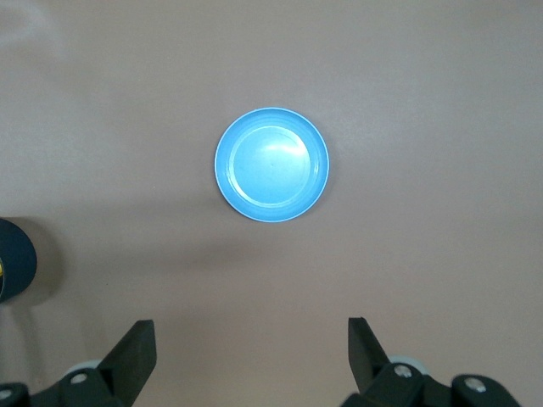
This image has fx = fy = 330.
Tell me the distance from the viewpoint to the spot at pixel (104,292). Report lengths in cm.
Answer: Around 62.0 centimetres.
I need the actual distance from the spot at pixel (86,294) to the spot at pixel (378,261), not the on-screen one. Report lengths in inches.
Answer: Best guess: 21.9 inches.
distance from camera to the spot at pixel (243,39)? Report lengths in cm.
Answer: Its depth is about 55.7 centimetres.
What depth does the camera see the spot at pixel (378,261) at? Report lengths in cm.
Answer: The depth is 61.1 centimetres.
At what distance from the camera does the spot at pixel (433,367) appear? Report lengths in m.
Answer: Its depth is about 0.641 metres.
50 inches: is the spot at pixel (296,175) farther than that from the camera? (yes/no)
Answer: no
